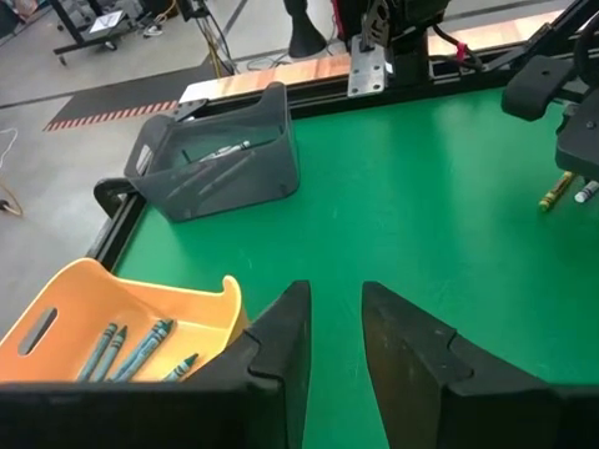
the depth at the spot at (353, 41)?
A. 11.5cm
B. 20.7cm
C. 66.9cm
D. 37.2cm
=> C
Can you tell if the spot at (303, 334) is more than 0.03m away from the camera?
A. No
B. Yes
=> B
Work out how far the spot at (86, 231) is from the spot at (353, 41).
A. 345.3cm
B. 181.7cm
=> B
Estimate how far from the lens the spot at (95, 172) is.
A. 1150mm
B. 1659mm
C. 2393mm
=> C
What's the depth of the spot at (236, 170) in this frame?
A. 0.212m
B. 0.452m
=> B
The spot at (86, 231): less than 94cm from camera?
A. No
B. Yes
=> A
